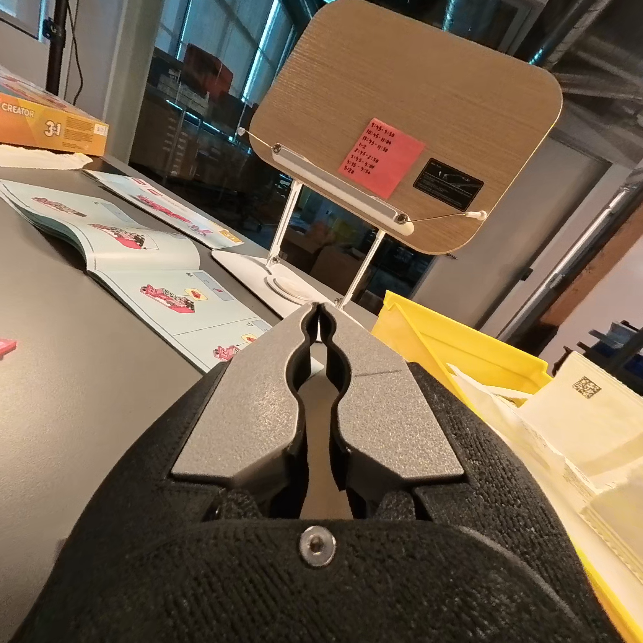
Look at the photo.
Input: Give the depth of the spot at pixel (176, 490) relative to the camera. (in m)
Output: That's 0.061 m.
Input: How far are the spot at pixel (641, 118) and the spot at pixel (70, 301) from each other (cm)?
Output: Estimated: 453.8 cm.
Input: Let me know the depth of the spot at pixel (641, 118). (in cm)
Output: The depth is 293.1 cm.
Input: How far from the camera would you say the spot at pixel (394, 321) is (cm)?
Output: 26.1 cm.
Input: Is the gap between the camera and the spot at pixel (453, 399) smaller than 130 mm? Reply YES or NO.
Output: YES
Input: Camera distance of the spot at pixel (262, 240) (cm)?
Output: 369.7 cm, roughly.
